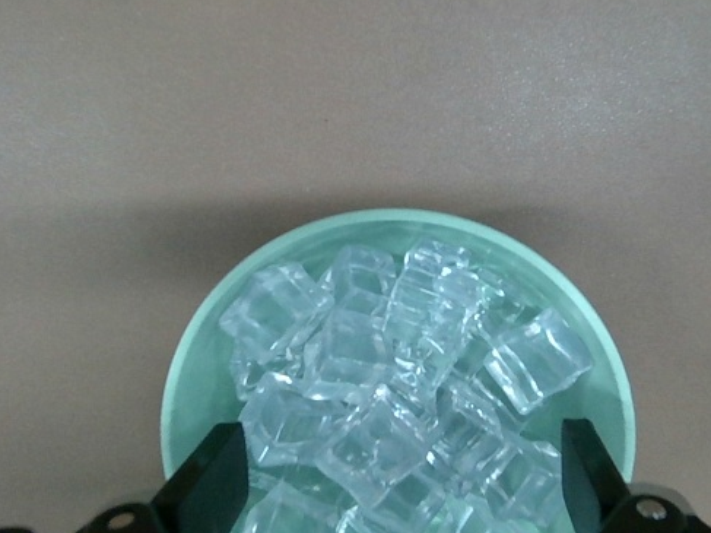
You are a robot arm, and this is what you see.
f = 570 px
Does the ice at (x=403, y=415) lie closer than 3 centimetres to the tips of the claw? True or false? Answer: True
